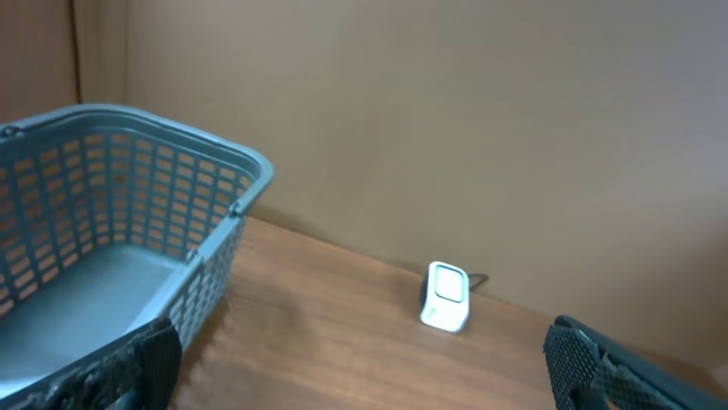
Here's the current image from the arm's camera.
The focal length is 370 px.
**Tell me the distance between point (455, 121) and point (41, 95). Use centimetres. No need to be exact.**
About 73 centimetres.

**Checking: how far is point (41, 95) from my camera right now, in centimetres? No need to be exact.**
Looks like 61 centimetres.

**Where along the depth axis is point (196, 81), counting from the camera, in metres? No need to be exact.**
Maybe 0.75 metres.

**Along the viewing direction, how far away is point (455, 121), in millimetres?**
About 727 millimetres from the camera.

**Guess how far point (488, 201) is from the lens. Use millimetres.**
805 millimetres, roughly.

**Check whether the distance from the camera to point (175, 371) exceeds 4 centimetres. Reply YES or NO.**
YES.

